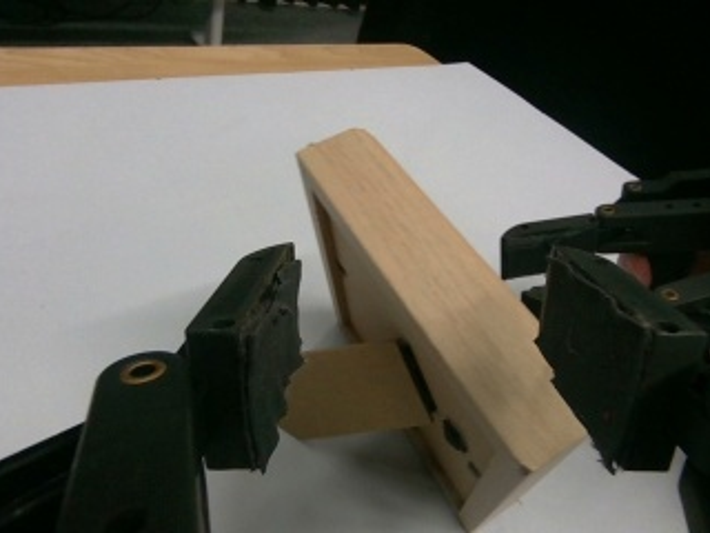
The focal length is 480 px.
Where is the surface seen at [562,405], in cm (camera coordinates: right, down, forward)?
(4.9, 3.3, 11.1)

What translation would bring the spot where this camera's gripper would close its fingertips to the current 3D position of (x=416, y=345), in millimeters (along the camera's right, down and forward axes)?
(3, 15, 27)

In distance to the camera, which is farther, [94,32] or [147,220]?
[94,32]

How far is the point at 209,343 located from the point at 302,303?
19.7 centimetres

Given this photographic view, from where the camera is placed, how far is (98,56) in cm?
43.2

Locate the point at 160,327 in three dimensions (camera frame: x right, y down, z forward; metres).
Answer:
(-0.092, 0.029, 0.234)

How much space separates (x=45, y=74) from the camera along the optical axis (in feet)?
1.28

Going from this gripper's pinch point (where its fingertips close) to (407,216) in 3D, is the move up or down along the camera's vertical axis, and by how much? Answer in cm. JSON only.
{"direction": "up", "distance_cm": 2.3}

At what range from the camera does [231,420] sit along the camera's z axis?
2.86 inches

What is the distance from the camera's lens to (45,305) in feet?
0.74

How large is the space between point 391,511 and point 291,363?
13.6 cm

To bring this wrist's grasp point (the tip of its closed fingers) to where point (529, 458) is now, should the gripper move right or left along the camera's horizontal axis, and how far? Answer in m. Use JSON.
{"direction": "right", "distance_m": 0.024}

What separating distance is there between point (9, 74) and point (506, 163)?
41.9 centimetres

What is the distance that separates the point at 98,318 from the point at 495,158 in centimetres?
36.4

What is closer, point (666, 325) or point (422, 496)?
point (666, 325)

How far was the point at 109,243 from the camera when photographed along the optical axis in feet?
0.86

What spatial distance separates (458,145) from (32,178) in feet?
1.10

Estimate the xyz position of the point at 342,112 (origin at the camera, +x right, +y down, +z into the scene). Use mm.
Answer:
(-10, -139, 437)

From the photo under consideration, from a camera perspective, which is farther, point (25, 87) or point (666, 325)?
point (25, 87)

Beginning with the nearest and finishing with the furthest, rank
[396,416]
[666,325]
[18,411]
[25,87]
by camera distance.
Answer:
[666,325]
[396,416]
[18,411]
[25,87]

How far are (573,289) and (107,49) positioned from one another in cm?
48.8

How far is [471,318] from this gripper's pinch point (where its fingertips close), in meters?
0.02

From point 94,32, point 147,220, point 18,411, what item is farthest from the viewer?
point 94,32

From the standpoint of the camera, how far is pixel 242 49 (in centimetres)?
51.8

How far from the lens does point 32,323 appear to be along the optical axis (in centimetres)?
21.8

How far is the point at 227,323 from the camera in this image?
0.239ft

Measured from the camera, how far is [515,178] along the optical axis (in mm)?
436
